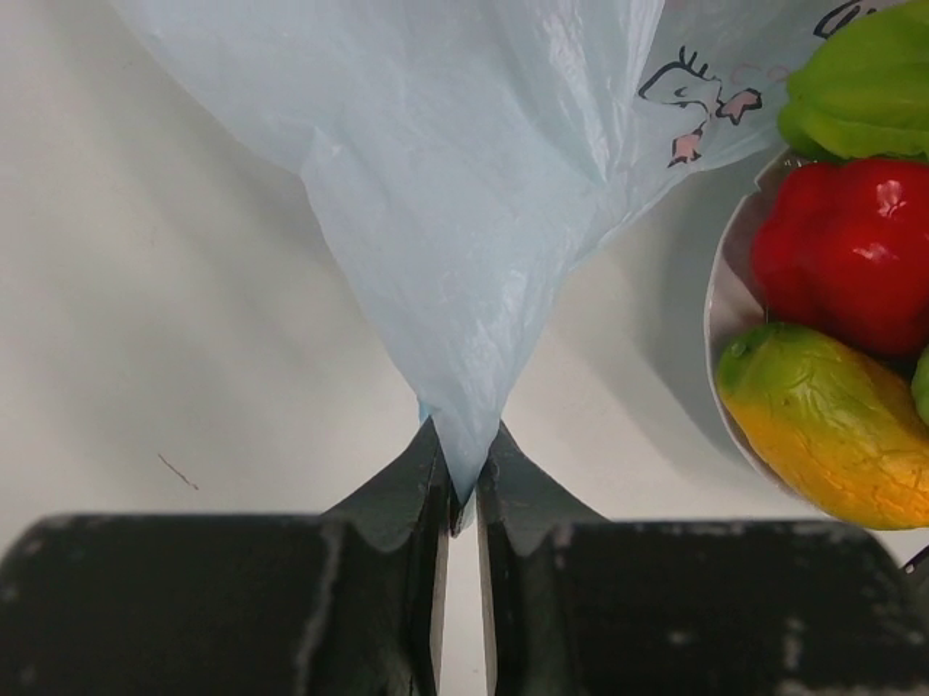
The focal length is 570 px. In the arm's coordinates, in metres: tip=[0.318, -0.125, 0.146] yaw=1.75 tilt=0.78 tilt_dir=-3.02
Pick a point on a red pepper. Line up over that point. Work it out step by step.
Red pepper: at (839, 253)
Spot straight below the gripper: (451, 360)
Gap right in the image ~ 0.137 m
Gap up in the image ~ 0.046 m
Image right, in the arm's axes = (cos(yaw), sin(yaw)) = (cos(1.75), sin(1.75)) = (-0.178, 0.984)
Image up, in the arm's axes = (-sin(yaw), cos(yaw)) = (-0.984, -0.178)
Move = gap right * image right + gap up * image up = 0.137 * (-0.178, 0.984) + 0.046 * (-0.984, -0.178) = (-0.070, 0.127) m
Goal = tip + move = (0.318, -0.125) + (-0.070, 0.127) = (0.248, 0.002) m
Length of the move = sqrt((-0.070)**2 + 0.127**2) = 0.145 m
Lined up before moving (within 0.02 m)? 0.145 >= 0.02, so no
